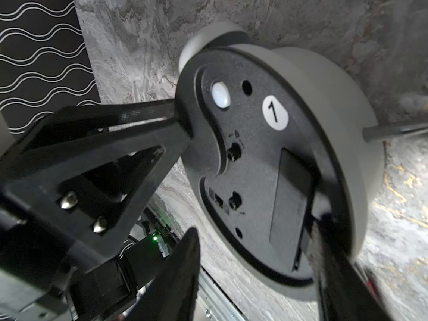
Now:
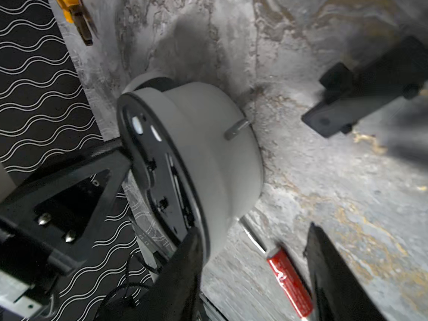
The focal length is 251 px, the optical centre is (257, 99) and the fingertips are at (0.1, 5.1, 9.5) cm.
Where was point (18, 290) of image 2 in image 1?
[28, 296]
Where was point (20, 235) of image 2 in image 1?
[33, 221]
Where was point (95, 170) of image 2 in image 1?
[143, 145]
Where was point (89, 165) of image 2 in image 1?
[138, 137]
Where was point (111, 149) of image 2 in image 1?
[164, 117]
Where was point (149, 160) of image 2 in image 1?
[225, 142]
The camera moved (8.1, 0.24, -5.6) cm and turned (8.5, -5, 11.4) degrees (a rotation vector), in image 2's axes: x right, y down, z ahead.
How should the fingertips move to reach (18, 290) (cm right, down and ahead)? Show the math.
Match in image 1: (28, 296)
Lens distortion: small
Without the rotation = (28, 296) rotated by (-8.5, 5, -11.4) degrees = (84, 392)
Disparity in y = 392 - 290 = 102 px
Pixels from centre = 392 - 99 = 293 px
Depth = (focal length * move down - pixels from centre * move ahead) / disparity = (251 * 0.24 - 293 * (-5.6)) / 102 = (60.24 - (-1640.8)) / 102 = 1701.04 / 102 = 16.7 cm
Right of the camera ≈ -15.9 cm
Down from the camera ≈ 11.9 cm
From the fingertips = (right, down, depth) - fingertips = (-15.9, 11.9, 16.7) - (0.1, 5.1, 9.5) = (-16.0, 6.8, 7.2) cm
If I closed now, would that point be between the fingertips? no
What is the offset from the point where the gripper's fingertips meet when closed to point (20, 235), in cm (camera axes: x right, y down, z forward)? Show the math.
Match in image 1: (33, 221)
Lens distortion: small
Without the rotation = (33, 221) rotated by (-8.5, 5, -11.4) degrees = (82, 303)
Disparity in y = 303 - 235 = 68 px
Pixels from centre = 303 - 99 = 204 px
Depth = (focal length * move down - pixels from centre * move ahead) / disparity = (251 * 0.24 - 204 * (-5.6)) / 68 = (60.24 - (-1142.4)) / 68 = 1202.64 / 68 = 17.7 cm
Right of the camera ≈ -16.8 cm
Down from the camera ≈ 9.0 cm
From the fingertips = (right, down, depth) - fingertips = (-16.8, 9.0, 17.7) - (0.1, 5.1, 9.5) = (-16.9, 3.9, 8.2) cm
If I closed now, would that point be between the fingertips? no
